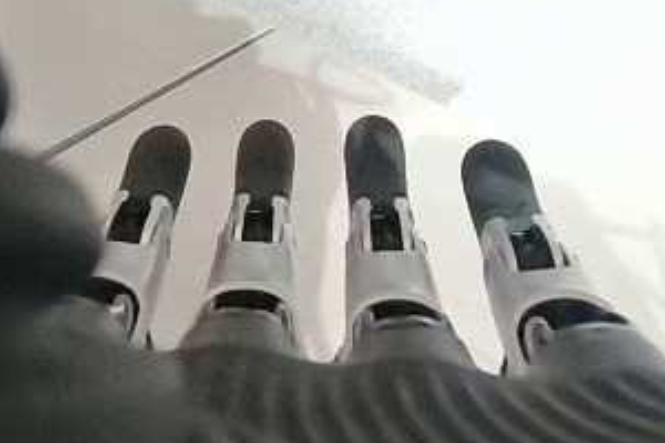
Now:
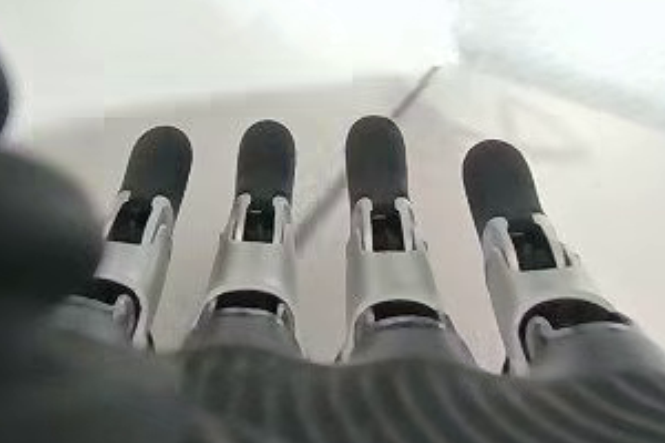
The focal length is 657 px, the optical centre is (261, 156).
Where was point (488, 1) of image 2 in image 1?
out of view
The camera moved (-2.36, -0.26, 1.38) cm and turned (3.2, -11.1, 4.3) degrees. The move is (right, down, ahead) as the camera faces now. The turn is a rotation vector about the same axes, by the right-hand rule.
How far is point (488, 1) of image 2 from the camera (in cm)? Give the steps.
In image 1: out of view, so can't triangulate
Estimated depth ~ 49.8 cm
